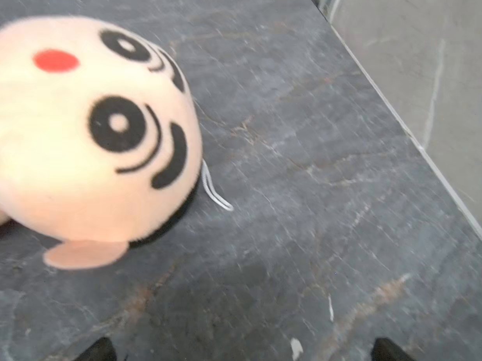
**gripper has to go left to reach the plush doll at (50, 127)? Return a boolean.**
True

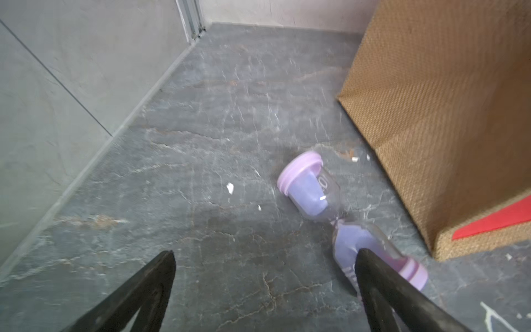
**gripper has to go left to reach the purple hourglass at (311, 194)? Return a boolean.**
False

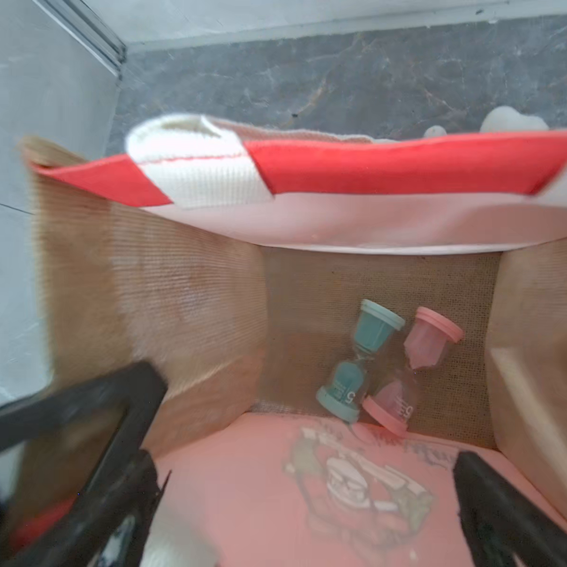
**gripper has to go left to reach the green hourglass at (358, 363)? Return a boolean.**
False

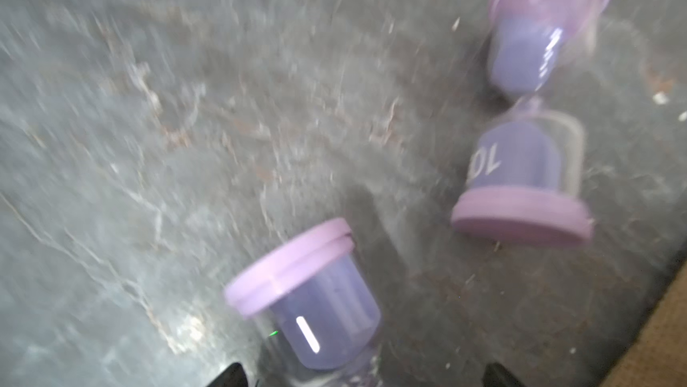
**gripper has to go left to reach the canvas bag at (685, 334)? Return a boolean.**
False

